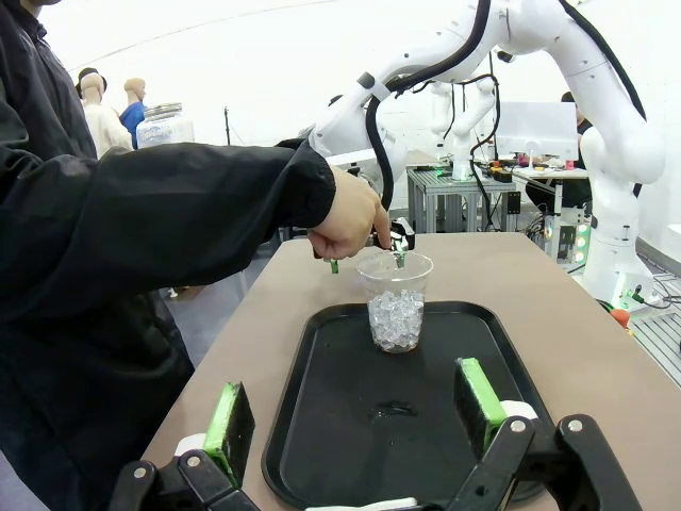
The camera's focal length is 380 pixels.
Input: Looking at this photo, is point (389, 35) or point (527, 109) farther from where the picture was taken?
Output: point (389, 35)
Input: What's the range from the camera to point (221, 299), in m?
Output: 2.80 meters
Input: Tell me which of point (162, 381) and point (497, 85) is more distant from the lens.
Output: point (497, 85)
Input: camera to point (648, 102) distance pls
(in m)
Output: 2.35 meters
